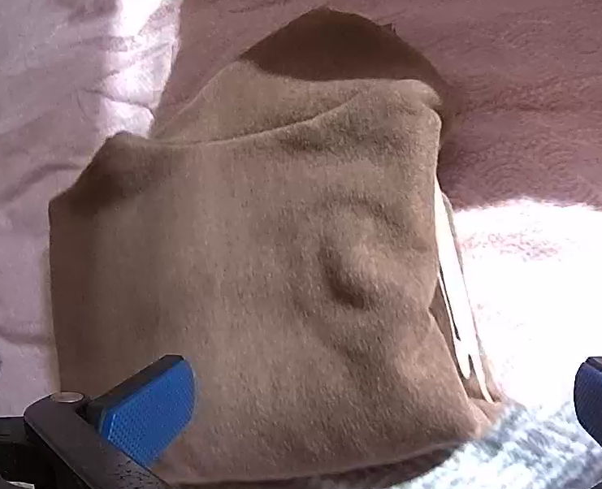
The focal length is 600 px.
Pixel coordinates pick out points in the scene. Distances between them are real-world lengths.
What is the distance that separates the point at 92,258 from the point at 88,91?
0.525ft

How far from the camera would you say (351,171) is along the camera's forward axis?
0.757 feet

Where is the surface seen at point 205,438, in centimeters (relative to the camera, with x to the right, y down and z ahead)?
(-4.2, 8.1, 24.5)

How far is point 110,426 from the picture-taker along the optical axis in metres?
0.10

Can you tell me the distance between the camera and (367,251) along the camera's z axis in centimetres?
21.4

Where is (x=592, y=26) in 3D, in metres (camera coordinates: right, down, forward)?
(0.132, -0.100, 0.241)

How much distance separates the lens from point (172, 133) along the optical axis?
0.996 ft

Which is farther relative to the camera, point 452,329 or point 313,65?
point 313,65

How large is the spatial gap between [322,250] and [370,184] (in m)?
0.03

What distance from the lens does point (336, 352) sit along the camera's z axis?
0.702 feet

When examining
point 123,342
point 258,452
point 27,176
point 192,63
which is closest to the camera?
point 258,452

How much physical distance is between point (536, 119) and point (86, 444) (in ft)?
0.74

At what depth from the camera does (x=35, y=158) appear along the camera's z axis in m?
0.45

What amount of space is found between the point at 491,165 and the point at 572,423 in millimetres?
113

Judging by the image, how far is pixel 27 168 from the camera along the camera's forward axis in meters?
0.45

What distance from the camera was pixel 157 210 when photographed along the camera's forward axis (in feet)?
0.96

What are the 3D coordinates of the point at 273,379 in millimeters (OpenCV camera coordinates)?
(-11, 51, 227)

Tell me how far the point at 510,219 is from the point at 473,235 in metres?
0.02

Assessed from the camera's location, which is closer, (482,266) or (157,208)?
(482,266)

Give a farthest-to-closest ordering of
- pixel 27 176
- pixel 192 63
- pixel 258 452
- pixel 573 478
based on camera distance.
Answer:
pixel 27 176, pixel 192 63, pixel 258 452, pixel 573 478

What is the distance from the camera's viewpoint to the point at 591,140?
228 millimetres

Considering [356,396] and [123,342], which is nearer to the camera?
[356,396]

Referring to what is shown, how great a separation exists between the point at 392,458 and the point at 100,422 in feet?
0.47
